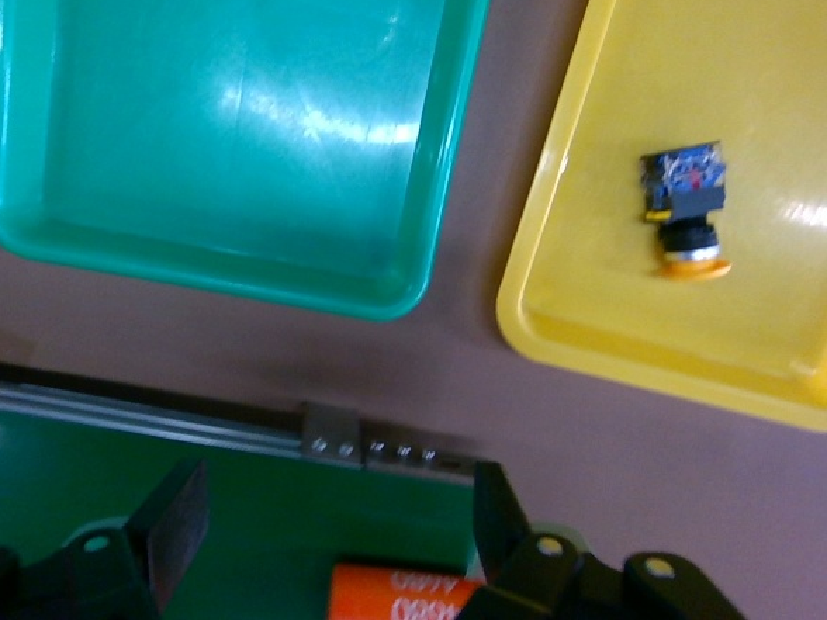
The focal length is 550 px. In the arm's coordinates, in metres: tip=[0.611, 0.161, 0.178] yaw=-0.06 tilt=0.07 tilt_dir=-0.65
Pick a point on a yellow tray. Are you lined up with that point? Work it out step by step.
Yellow tray: pixel (703, 40)
Spot straight below the gripper: (344, 334)
Error right in the image ≈ 0.217 m
Error up in the image ≈ 0.176 m
Image right, in the arm's axes = (cos(yaw), sin(yaw)) = (cos(-0.06), sin(-0.06)) = (0.998, -0.060)
Image up, in the arm's axes = (-sin(yaw), cos(yaw)) = (0.060, 0.998)
Move = error right · image right + error up · image up = 0.217 · (0.998, -0.060) + 0.176 · (0.060, 0.998) = (0.227, 0.163) m
New position = tip + move = (0.611, 0.161) + (0.227, 0.163) = (0.838, 0.324) m
Length of the move = √(0.227² + 0.163²) = 0.279 m
Lined up (within 0.02 m)? 0.279 ≥ 0.02, so no
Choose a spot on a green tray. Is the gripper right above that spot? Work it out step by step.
Green tray: pixel (231, 120)
Spot straight below the gripper: (344, 334)
Error right in the image ≈ -0.063 m
Error up in the image ≈ 0.131 m
Image right, in the arm's axes = (cos(yaw), sin(yaw)) = (cos(-0.06), sin(-0.06)) = (0.998, -0.060)
Image up, in the arm's axes = (-sin(yaw), cos(yaw)) = (0.060, 0.998)
Move = error right · image right + error up · image up = -0.063 · (0.998, -0.060) + 0.131 · (0.060, 0.998) = (-0.055, 0.135) m
New position = tip + move = (0.611, 0.161) + (-0.055, 0.135) = (0.556, 0.296) m
Length of the move = √((-0.055)² + 0.135²) = 0.146 m
Lined up (within 0.02 m)? 0.146 ≥ 0.02, so no
